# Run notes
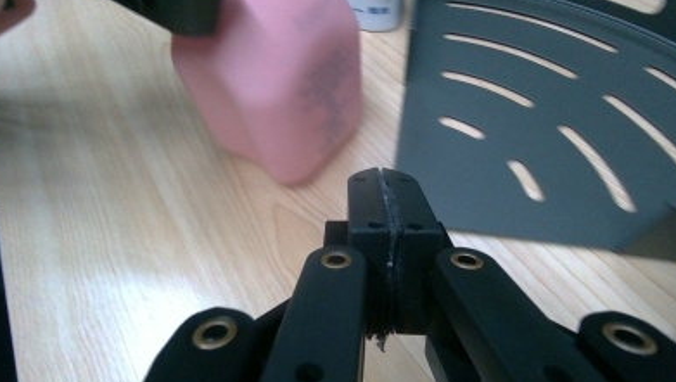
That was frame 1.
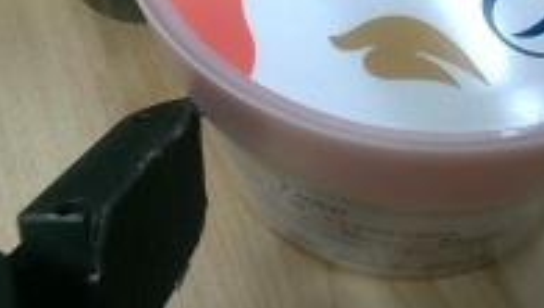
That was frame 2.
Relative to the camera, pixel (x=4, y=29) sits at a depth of 6.9 inches.
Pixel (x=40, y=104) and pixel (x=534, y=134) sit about 5.3 inches from each other.
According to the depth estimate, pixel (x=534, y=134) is 2.4 inches from the camera.
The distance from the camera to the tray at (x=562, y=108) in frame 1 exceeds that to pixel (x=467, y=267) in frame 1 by 5.6 inches.
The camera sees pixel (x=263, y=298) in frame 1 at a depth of 6.5 inches.
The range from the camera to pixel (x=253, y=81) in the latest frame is 2.6 inches.
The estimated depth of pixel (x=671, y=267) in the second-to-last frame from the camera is 6.3 inches.
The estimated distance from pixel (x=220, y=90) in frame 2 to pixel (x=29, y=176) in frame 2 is 4.0 inches.
